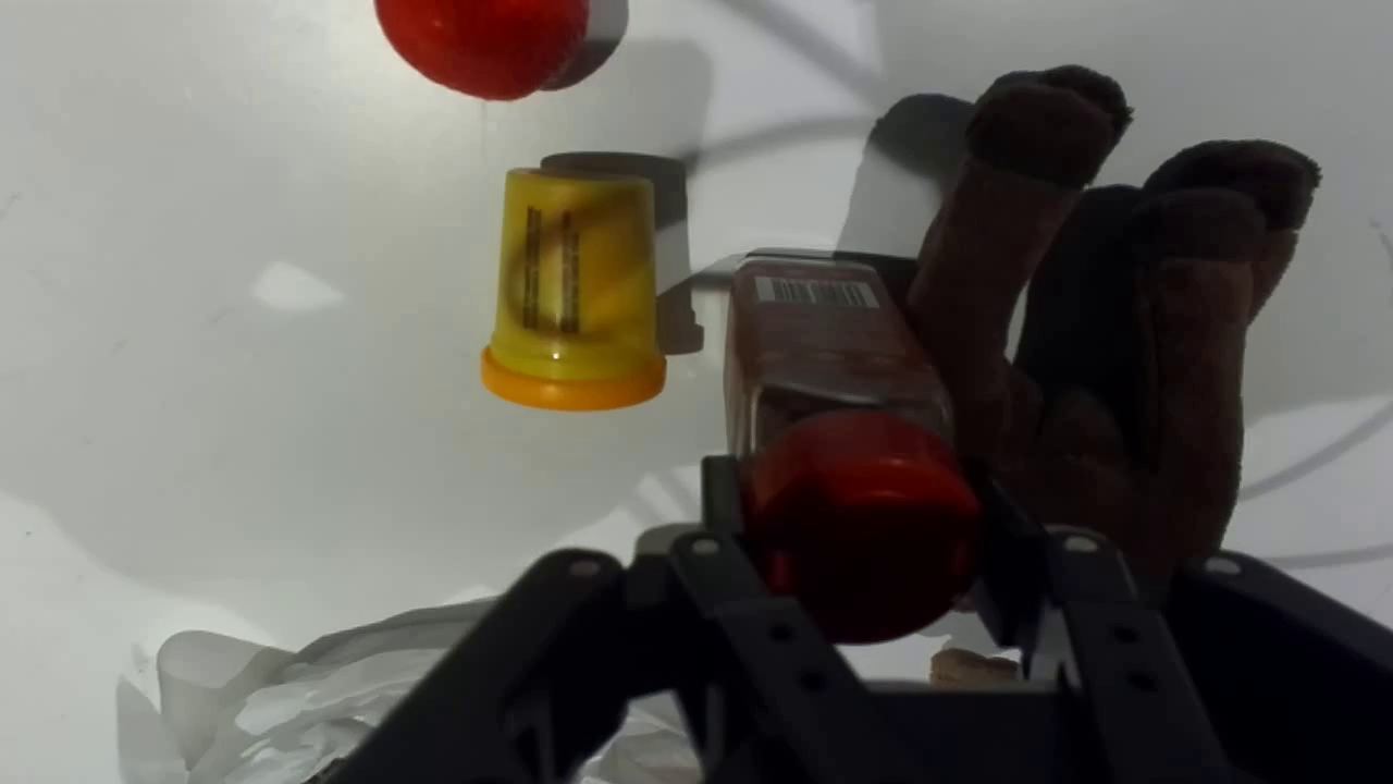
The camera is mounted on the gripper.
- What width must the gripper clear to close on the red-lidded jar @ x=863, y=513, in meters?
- 0.044 meters.
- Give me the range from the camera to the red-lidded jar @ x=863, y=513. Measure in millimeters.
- 143 millimeters.
